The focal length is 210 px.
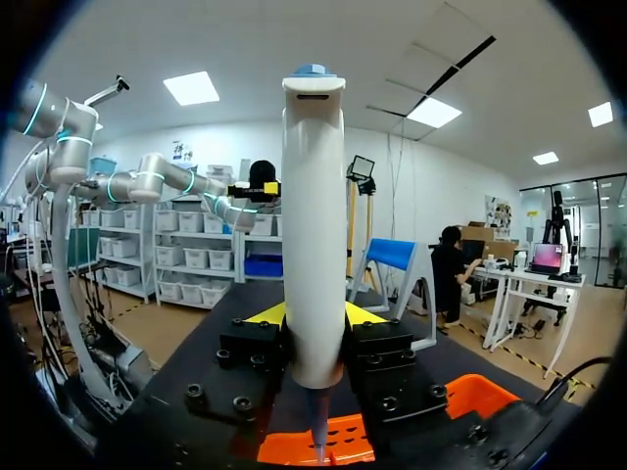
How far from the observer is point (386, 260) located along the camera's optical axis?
530 millimetres

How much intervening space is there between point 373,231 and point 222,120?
2773mm

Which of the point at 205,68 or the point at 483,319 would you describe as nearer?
the point at 205,68

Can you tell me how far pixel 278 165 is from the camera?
2701 millimetres

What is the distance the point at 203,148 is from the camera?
8.361 feet

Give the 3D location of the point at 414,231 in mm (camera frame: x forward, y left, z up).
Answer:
(2967, -1507, -35)

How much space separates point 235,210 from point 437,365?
73.4cm

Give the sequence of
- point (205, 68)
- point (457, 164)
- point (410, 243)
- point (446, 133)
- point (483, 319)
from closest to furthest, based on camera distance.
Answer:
point (410, 243)
point (205, 68)
point (483, 319)
point (446, 133)
point (457, 164)

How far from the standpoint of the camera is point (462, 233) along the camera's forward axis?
2774mm

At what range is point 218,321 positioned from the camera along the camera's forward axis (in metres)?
0.535

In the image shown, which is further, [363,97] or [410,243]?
[363,97]

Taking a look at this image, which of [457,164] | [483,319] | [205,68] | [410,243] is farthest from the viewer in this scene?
[457,164]

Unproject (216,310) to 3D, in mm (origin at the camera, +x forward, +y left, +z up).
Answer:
(610, 349, -280)

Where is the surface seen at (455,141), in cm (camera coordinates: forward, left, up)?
(273.3, -234.6, 150.2)

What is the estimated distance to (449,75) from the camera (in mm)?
1314

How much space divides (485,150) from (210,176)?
4525mm

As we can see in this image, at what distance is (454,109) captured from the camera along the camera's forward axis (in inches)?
73.34

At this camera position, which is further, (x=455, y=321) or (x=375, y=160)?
(x=375, y=160)

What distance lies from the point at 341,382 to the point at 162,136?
3.800 meters

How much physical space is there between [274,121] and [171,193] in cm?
174.0

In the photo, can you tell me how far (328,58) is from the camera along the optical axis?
1.429 m

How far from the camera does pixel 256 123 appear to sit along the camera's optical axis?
265.6 centimetres

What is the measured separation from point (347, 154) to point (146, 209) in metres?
2.908
